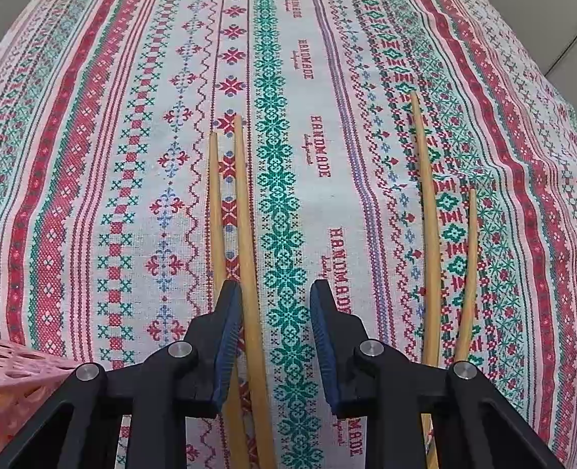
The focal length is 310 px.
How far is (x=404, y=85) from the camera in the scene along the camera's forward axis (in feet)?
0.61

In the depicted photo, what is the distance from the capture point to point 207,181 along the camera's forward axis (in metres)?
0.15

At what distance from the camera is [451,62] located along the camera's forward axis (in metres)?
0.20

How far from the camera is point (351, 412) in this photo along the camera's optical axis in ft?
0.24

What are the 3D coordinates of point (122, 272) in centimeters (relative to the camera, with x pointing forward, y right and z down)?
(13.4, -7.9, 2.0)

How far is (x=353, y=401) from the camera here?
7.1cm

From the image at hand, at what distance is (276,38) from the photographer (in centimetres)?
19.1

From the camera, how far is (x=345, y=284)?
0.468 ft

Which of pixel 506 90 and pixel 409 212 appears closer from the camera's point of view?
pixel 409 212

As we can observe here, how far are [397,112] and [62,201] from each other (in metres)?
0.21

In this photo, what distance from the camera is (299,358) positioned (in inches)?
5.19

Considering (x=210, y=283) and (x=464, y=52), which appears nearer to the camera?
(x=210, y=283)

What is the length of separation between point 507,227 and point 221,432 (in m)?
0.19

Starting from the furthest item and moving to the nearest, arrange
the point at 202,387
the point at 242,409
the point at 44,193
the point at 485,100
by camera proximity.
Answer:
the point at 485,100 → the point at 44,193 → the point at 242,409 → the point at 202,387

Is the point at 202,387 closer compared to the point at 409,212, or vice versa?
the point at 202,387

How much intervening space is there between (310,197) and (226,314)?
0.248 feet

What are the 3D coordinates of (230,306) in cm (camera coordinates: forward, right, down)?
(10.9, -2.1, 2.6)

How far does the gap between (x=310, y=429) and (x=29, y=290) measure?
160 mm

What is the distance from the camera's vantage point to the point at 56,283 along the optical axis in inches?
5.06

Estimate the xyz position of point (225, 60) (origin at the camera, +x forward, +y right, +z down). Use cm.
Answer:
(18.0, -4.1, -11.4)

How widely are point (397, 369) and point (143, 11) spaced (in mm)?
294

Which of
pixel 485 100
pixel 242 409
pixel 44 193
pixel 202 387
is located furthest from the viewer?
pixel 485 100

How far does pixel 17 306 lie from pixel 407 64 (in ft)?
0.99
